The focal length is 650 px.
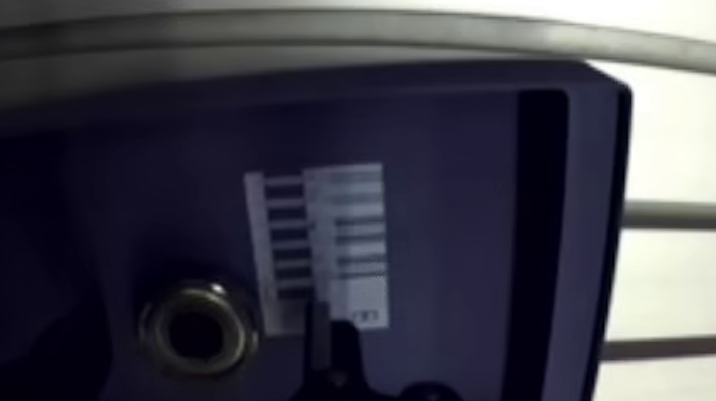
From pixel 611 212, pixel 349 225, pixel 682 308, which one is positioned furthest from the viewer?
pixel 682 308

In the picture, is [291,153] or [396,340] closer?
[291,153]

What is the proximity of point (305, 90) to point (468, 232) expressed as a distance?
0.200ft

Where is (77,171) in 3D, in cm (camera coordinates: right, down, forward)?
(-7.5, -0.9, 16.3)

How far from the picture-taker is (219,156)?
164 mm

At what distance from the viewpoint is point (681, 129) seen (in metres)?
0.174

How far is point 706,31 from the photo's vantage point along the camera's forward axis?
0.163 meters

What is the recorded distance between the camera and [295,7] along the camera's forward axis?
15.7cm

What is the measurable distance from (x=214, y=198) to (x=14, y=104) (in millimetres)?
64

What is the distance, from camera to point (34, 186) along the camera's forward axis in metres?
0.164

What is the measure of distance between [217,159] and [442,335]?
0.082m

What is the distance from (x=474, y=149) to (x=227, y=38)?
0.229 feet

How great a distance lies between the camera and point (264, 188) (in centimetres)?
16.7

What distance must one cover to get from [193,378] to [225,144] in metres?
0.066

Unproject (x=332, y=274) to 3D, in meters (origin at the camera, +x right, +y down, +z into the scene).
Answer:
(-0.007, 0.020, 0.178)

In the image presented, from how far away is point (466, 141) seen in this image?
0.543 ft

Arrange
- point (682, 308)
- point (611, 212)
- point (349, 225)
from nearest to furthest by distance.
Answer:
point (611, 212), point (349, 225), point (682, 308)

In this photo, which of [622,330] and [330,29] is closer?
[330,29]

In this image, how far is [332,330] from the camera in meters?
0.159

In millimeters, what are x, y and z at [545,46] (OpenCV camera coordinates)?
(50, -42, 166)

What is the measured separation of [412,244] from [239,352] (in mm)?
56

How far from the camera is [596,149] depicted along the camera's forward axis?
14.4 centimetres

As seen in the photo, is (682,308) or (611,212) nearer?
(611,212)
